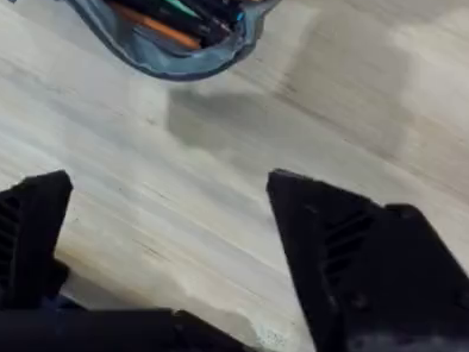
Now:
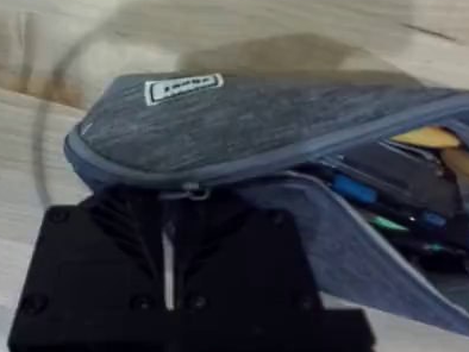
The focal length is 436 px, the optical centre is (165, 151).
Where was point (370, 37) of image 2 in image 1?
out of view
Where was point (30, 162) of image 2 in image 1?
out of view
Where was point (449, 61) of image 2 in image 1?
out of view
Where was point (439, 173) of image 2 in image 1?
out of view
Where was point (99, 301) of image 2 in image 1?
on the gripper
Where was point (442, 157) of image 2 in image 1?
out of view
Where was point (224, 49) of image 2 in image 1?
out of view
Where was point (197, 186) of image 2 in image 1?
out of view
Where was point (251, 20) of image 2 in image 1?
out of view
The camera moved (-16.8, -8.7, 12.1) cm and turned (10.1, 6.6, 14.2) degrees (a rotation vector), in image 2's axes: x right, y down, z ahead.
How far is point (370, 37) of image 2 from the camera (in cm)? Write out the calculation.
Match in image 1: out of view, so can't triangulate
Depth by eye ≈ 23.6 cm
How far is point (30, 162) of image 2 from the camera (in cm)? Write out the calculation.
Match in image 1: out of view, so can't triangulate
Depth by eye ≈ 26.0 cm
